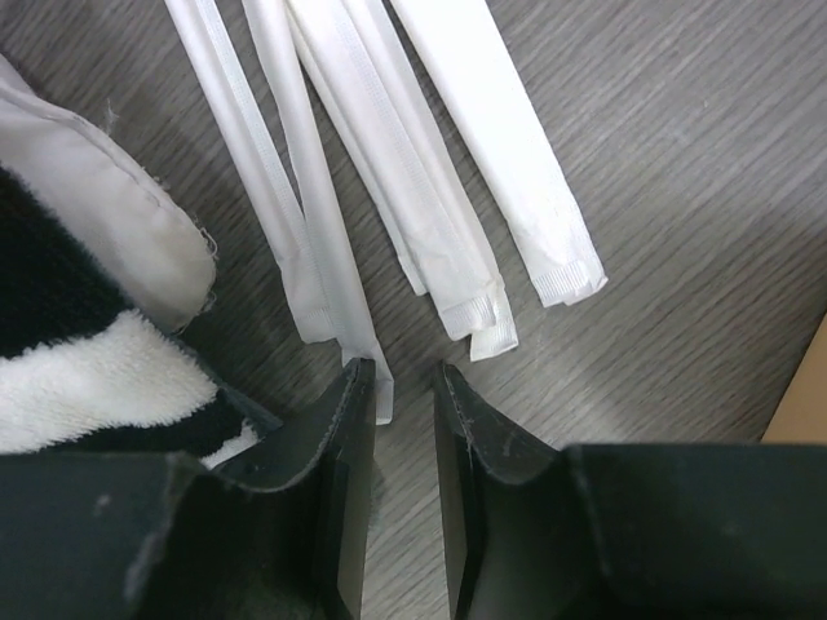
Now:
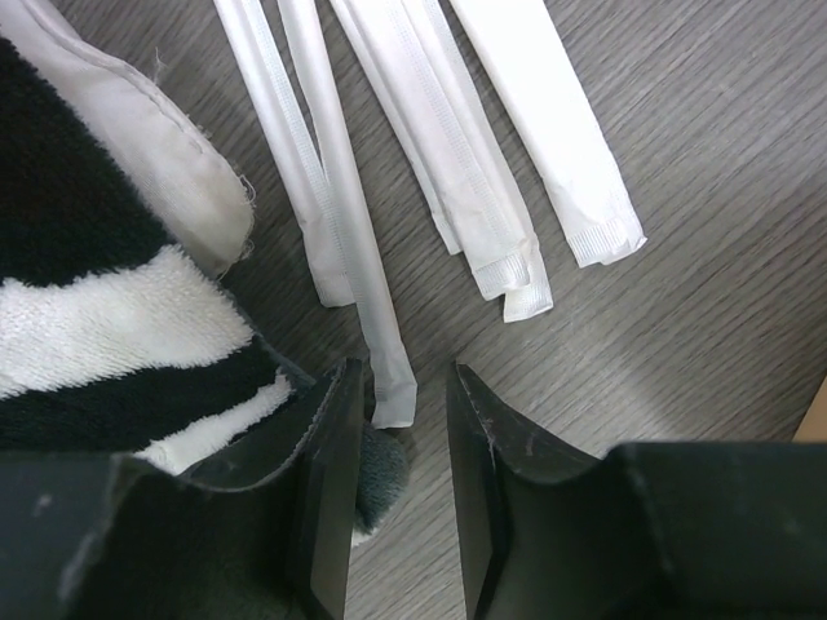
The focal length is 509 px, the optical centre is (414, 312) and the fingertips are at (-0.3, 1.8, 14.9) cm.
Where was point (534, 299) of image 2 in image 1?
[500, 337]
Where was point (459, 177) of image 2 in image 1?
[424, 221]
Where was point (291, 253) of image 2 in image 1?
[253, 294]
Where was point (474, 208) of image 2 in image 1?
[440, 251]
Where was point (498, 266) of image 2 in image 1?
[464, 307]
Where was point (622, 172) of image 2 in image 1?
[583, 214]
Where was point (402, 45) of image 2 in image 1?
[366, 89]
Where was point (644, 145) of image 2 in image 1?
[603, 188]
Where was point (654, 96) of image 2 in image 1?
[613, 141]
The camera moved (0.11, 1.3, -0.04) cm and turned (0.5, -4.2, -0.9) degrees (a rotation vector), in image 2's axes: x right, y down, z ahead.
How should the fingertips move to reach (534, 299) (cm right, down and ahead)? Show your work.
Same point in image 1: (500, 337)
Lens distortion: small
Corrected for the turn = (500, 337) rotated by (-0.5, 4.2, 0.9) degrees = (539, 344)
Parallax in y = 344 - 299 = 45 px
Pixels from centre = 344 - 312 = 32 px
Depth = (focal length × move down - pixels from centre × move ahead) / parallax = (509 × 1.3 - 32 × (-0.04)) / 45 = (661.7 - (-1.28)) / 45 = 662.98 / 45 = 14.7 cm
Right of the camera = (x - centre x) × depth / focal length = (534 - 414) × 14.7 / 509 = 3.5 cm
Down from the camera = (y - centre y) × depth / focal length = (299 - 312) × 14.7 / 509 = -0.4 cm
Offset = (right, down, depth) - fingertips = (3.5, -0.4, 14.7) - (-0.3, 1.8, 14.9) = (3.8, -2.2, -0.2) cm
Between the fingers? no
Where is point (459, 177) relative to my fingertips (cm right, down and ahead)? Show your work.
Same point in image 1: (424, 221)
Lens distortion: small
Corrected for the turn = (424, 221) rotated by (-0.5, 4.2, 0.9) degrees = (463, 226)
Parallax in y = 226 - 177 = 49 px
Pixels from centre = 226 - 312 = -86 px
Depth = (focal length × move down - pixels from centre × move ahead) / parallax = (509 × 1.3 - (-86) × (-0.04)) / 49 = (661.7 - 3.44) / 49 = 658.26 / 49 = 13.4 cm
Right of the camera = (x - centre x) × depth / focal length = (459 - 414) × 13.4 / 509 = 1.2 cm
Down from the camera = (y - centre y) × depth / focal length = (177 - 312) × 13.4 / 509 = -3.6 cm
Offset = (right, down, depth) - fingertips = (1.2, -3.6, 13.4) - (-0.3, 1.8, 14.9) = (1.5, -5.4, -1.5) cm
Between the fingers? no
